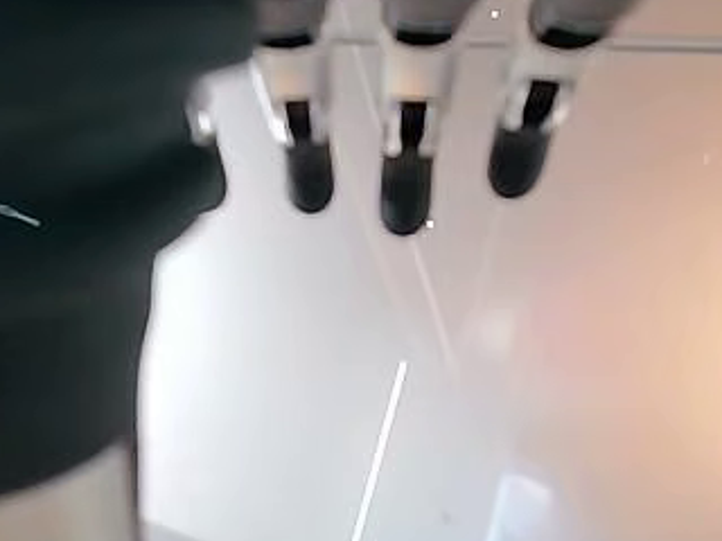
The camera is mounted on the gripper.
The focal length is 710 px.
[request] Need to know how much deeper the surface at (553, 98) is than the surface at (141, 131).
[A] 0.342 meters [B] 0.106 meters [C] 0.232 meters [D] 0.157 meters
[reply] [B] 0.106 meters
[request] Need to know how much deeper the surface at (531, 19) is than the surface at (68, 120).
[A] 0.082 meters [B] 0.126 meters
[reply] [A] 0.082 meters
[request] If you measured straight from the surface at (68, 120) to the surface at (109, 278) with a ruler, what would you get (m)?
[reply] 0.014 meters.
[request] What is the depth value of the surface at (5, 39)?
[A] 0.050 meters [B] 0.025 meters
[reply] [A] 0.050 meters
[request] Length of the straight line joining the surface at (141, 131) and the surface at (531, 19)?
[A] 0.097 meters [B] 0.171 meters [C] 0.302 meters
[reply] [A] 0.097 meters
